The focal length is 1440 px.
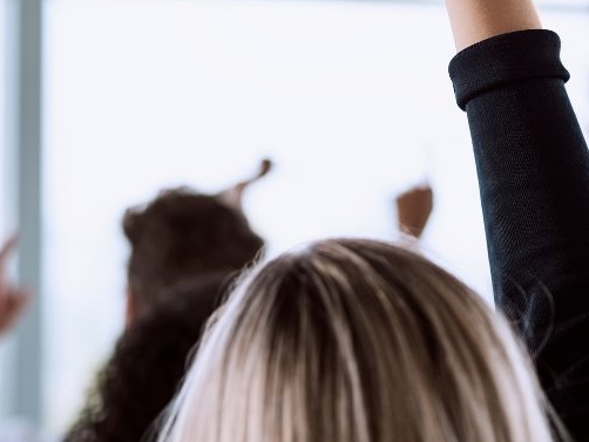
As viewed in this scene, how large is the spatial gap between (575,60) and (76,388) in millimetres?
2051

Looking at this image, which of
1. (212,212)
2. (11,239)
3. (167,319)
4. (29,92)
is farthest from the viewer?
(29,92)

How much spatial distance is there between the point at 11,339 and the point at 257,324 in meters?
3.77

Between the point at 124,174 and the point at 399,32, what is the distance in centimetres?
104

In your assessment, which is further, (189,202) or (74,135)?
(74,135)

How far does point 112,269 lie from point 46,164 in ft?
1.29

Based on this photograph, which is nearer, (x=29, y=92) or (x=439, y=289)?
(x=439, y=289)

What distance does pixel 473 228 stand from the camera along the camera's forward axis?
4933mm

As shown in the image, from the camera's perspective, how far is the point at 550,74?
0.85 meters

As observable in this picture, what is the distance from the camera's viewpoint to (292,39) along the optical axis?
4.59 metres

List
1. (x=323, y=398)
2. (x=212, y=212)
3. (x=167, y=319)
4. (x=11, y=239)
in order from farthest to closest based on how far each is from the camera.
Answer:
(x=11, y=239) → (x=212, y=212) → (x=167, y=319) → (x=323, y=398)

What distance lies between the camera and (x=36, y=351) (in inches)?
172

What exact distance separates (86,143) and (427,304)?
149 inches

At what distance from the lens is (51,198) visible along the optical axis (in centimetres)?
435

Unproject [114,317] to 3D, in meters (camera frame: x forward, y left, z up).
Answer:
(4.54, 0.57, -0.30)

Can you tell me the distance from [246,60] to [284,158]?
34cm

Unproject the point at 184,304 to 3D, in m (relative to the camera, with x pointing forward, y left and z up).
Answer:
(1.35, 0.10, -0.08)

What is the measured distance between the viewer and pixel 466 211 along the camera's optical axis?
190 inches

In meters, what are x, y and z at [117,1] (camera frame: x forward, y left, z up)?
(4.42, 0.55, 0.68)

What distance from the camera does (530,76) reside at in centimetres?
84

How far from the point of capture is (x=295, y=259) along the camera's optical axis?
2.38 feet

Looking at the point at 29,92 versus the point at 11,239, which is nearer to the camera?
the point at 11,239

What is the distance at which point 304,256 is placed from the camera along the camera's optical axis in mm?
729
